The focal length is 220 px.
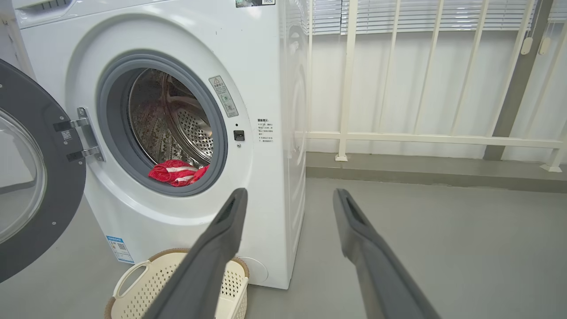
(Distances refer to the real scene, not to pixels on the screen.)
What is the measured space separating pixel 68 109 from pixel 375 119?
1209mm

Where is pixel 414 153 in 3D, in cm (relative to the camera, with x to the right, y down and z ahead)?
(74.8, -3.0, 119.3)

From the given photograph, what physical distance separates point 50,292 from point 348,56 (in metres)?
1.418

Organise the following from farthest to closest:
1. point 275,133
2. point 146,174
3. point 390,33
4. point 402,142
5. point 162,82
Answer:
point 402,142 > point 390,33 > point 162,82 > point 146,174 > point 275,133

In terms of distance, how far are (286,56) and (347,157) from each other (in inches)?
36.27

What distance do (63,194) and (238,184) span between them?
1.280 ft

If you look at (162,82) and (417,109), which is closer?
(162,82)

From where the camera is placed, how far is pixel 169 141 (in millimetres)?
781

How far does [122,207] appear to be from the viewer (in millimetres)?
568

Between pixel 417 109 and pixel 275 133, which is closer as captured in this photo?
pixel 275 133

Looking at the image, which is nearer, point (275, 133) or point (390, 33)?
point (275, 133)

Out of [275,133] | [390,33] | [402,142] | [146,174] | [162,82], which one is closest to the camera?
[275,133]

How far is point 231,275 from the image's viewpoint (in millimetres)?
531

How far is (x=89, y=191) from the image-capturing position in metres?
0.570

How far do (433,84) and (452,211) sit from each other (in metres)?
0.595

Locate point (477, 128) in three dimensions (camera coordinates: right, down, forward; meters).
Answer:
(0.948, -0.149, 1.005)

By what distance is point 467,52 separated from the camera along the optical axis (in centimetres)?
92.5

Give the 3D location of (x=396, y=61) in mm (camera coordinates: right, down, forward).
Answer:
(557, -472, 1025)

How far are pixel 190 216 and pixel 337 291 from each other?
1.446 ft

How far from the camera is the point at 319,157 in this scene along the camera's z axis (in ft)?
4.029

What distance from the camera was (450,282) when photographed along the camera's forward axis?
0.572 meters

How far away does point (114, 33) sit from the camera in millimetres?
403

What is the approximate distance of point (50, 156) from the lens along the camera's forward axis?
0.435 m
